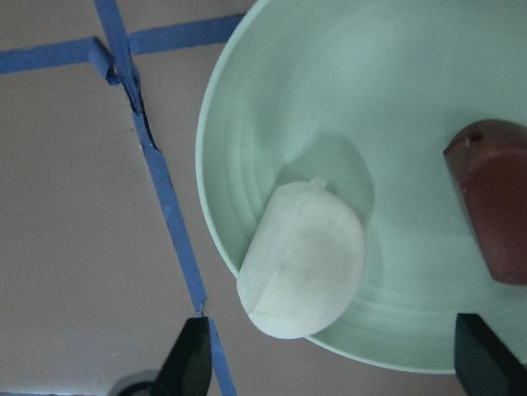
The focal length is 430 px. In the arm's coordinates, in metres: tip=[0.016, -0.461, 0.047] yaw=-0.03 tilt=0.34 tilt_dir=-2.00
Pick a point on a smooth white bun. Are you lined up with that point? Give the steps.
Smooth white bun: at (303, 263)
Spot straight below the gripper: (332, 306)
Offset right in the picture ~ -0.011 m
Offset up in the picture ~ 0.019 m
Picture right, in the arm's axes = (cos(yaw), sin(yaw)) = (cos(-0.03), sin(-0.03)) = (1.000, -0.030)
Picture up, in the arm's axes = (-sin(yaw), cos(yaw)) = (0.030, 1.000)
Move = offset right * picture right + offset up * picture up = -0.011 * (1.000, -0.030) + 0.019 * (0.030, 1.000) = (-0.010, 0.019) m
Target = tip + move = (0.016, -0.461) + (-0.010, 0.019) = (0.006, -0.442) m
Distance to move = sqrt((-0.010)**2 + 0.019**2) = 0.021 m
Lined up (within 0.02 m)? 0.021 >= 0.02, so no
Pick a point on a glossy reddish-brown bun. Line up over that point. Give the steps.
Glossy reddish-brown bun: at (519, 203)
Spot straight below the gripper: (332, 306)
Offset right in the picture ~ 0.064 m
Offset up in the picture ~ 0.047 m
Picture right, in the arm's axes = (cos(yaw), sin(yaw)) = (cos(-0.03), sin(-0.03)) = (1.000, -0.030)
Picture up, in the arm's axes = (-sin(yaw), cos(yaw)) = (0.030, 1.000)
Move = offset right * picture right + offset up * picture up = 0.064 * (1.000, -0.030) + 0.047 * (0.030, 1.000) = (0.065, 0.045) m
Target = tip + move = (0.016, -0.461) + (0.065, 0.045) = (0.081, -0.416) m
Distance to move = sqrt(0.065**2 + 0.045**2) = 0.079 m
Lined up before the move (within 0.02 m)? 0.079 >= 0.02, so no
